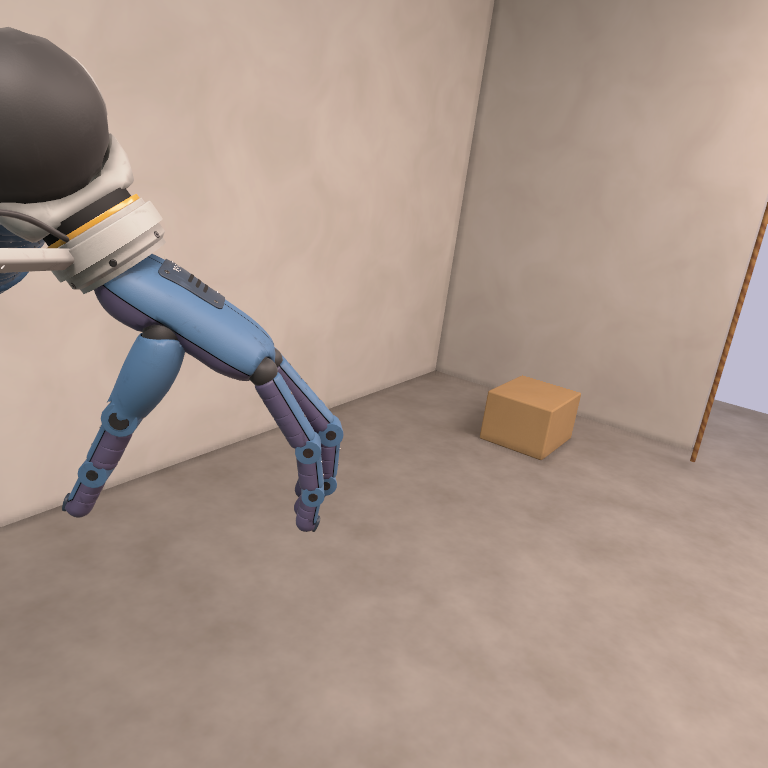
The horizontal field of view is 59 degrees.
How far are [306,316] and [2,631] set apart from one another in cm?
182.2

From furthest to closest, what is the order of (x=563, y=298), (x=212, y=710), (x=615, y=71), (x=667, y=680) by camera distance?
(x=563, y=298), (x=615, y=71), (x=667, y=680), (x=212, y=710)

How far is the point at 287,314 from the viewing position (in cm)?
306.0

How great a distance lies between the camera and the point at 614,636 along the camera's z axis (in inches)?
81.24

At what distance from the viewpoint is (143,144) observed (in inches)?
87.49

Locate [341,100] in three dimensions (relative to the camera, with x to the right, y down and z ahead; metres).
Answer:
(-0.185, -1.234, 2.952)

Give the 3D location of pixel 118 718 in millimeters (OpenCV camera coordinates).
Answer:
(-607, 765, 1551)

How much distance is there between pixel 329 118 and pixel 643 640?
234.2 cm

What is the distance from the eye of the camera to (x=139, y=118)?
2.184 meters

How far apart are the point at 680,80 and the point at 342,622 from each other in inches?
118.37

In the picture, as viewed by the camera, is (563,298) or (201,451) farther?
(563,298)

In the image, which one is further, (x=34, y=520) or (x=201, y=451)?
(x=201, y=451)

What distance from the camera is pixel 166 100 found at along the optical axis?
7.369ft

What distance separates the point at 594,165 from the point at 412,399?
1.598 meters

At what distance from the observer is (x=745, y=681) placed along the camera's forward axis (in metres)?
1.946

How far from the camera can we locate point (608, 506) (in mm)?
2890

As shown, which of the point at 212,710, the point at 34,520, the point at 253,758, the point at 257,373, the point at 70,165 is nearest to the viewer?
the point at 70,165

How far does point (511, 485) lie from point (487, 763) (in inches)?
58.96

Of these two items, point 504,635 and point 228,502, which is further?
point 228,502

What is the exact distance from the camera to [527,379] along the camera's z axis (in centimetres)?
360.5

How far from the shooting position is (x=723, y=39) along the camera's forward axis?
3.187m

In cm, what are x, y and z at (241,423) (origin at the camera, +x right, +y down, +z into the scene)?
(-63.3, 17.5, 301.3)

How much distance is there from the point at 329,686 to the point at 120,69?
1.895 m
